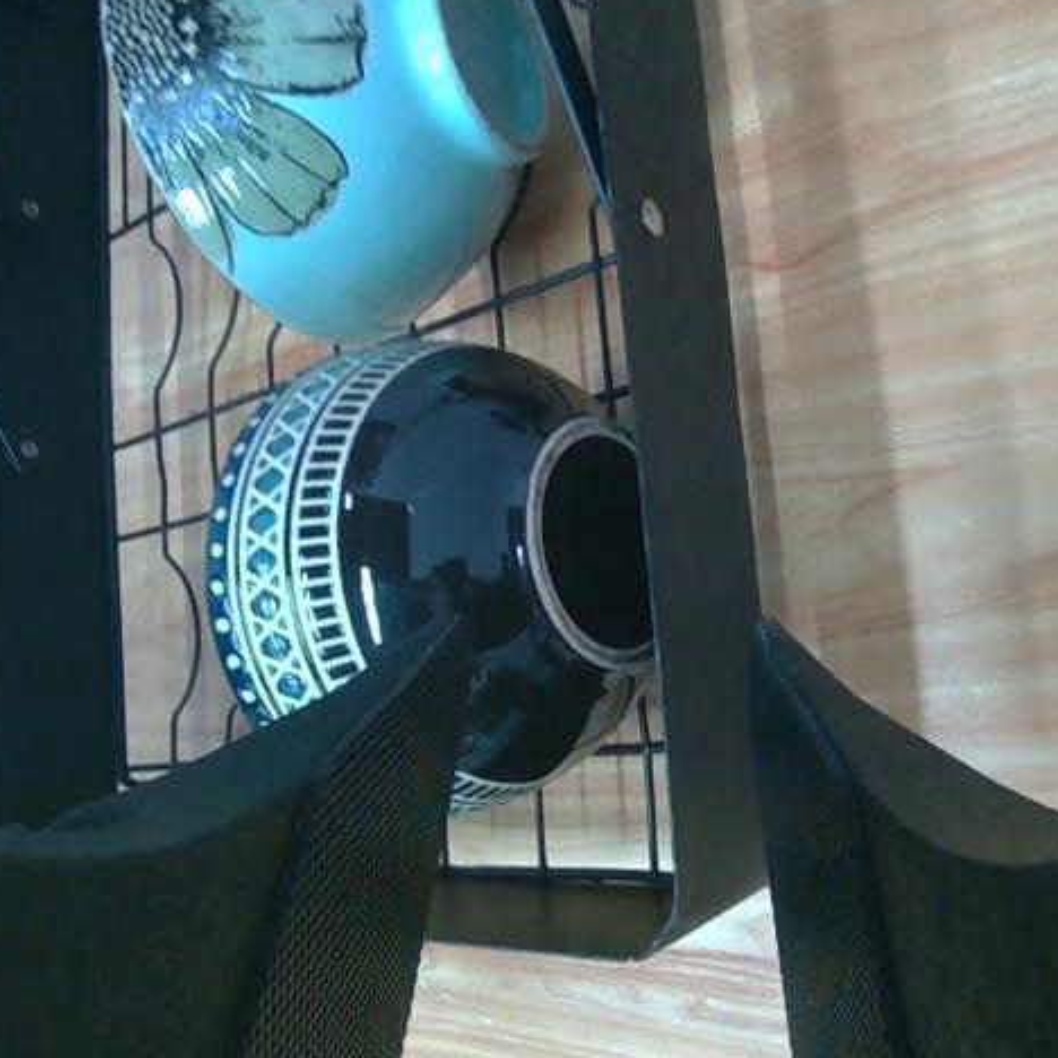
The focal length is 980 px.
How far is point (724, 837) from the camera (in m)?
0.20
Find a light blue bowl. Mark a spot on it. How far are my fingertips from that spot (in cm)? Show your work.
Where the fingertips would meet: at (605, 638), depth: about 14.9 cm
Light blue bowl: at (331, 96), depth: about 21.1 cm
Ahead = object depth - fingertip depth = 21.1 - 14.9 = 6.2 cm
Right of the fingertips: about -6.3 cm
Down from the fingertips: about -11.0 cm
Distance = sqrt(ahead^2 + right^2 + down^2) = sqrt(6.2^2 + (-6.3)^2 + (-11.0)^2) = 14.1 cm
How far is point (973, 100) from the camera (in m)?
0.23
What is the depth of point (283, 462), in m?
0.19
